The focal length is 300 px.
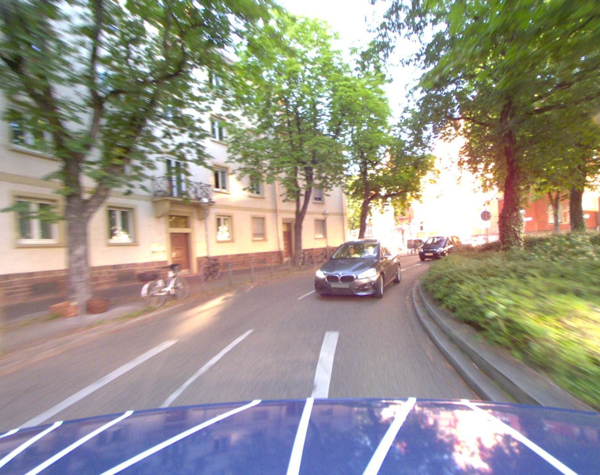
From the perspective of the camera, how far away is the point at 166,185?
14357 millimetres

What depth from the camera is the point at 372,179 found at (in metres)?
22.0

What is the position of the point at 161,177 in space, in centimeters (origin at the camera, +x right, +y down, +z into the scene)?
(-673, -289, 1505)

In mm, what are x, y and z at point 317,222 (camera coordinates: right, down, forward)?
(1555, -1290, 25867)

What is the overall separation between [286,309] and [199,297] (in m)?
3.80

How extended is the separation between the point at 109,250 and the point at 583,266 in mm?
15073

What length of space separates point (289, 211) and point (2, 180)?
52.8 feet

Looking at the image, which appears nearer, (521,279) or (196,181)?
(521,279)

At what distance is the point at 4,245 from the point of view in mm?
9369

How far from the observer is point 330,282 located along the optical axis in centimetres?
814

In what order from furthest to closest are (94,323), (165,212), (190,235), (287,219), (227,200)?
(287,219), (227,200), (190,235), (165,212), (94,323)

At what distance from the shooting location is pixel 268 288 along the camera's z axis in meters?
12.0

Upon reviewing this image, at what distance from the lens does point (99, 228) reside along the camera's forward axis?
12193 millimetres

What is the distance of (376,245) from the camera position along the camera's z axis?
963 cm

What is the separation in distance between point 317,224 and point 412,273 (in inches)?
522

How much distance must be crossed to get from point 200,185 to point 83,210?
9.23 meters

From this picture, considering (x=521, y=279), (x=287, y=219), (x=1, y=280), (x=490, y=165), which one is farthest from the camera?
(x=287, y=219)

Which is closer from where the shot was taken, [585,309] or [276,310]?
[585,309]

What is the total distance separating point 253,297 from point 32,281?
7.02m

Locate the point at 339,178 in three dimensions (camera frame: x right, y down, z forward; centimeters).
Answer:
(293, -434, 2231)

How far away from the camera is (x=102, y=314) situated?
25.0 ft

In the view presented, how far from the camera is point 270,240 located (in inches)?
855

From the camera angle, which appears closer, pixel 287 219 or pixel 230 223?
pixel 230 223
